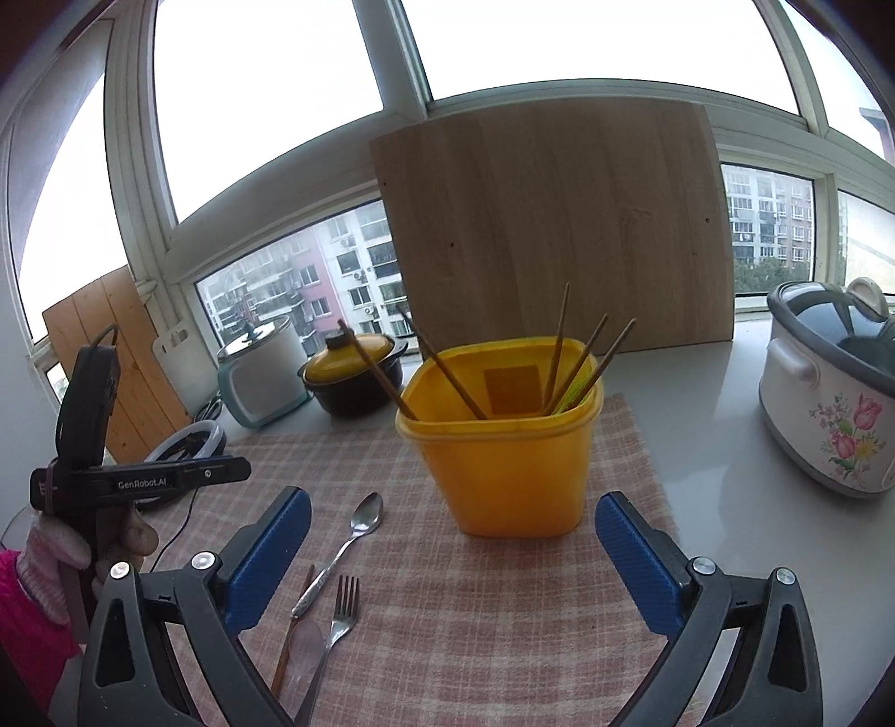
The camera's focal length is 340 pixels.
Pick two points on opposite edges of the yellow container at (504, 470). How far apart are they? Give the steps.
Physical size ≈ 17.2 cm
Edge pixels: (499, 340), (499, 537)
Apparent size = 537 - 340 = 197 px
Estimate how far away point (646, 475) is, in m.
0.293
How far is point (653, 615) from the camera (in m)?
0.061
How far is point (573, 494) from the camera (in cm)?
24.1
